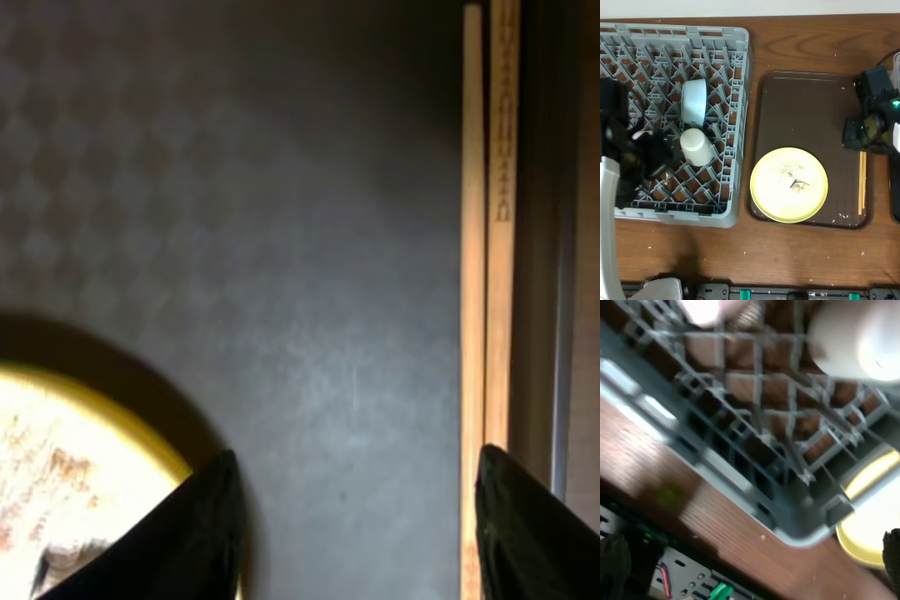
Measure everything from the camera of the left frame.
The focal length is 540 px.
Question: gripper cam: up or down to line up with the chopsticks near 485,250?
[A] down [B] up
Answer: B

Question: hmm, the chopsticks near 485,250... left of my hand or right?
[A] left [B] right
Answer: B

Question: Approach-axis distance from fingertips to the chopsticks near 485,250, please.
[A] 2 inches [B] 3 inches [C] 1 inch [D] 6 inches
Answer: B

